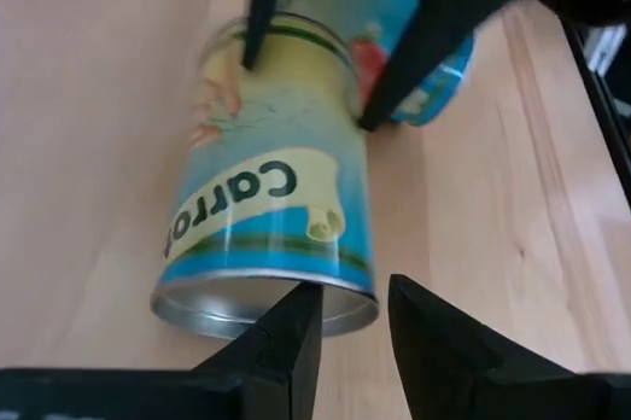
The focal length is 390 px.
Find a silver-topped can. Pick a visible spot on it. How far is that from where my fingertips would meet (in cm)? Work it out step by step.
Where the fingertips would meet: pixel (353, 289), depth ≈ 11.0 cm
Silver-topped can: pixel (269, 227), depth ≈ 9.7 cm
Ahead = object depth - fingertip depth = 9.7 - 11.0 = -1.3 cm
Right of the fingertips ≈ -2.2 cm
Down from the fingertips ≈ -1.8 cm
Total distance = sqrt(ahead^2 + right^2 + down^2) = sqrt((-1.3)^2 + (-2.2)^2 + (-1.8)^2) = 3.1 cm
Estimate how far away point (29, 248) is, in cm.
13.5
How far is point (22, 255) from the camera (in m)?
0.133
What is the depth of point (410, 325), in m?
0.085
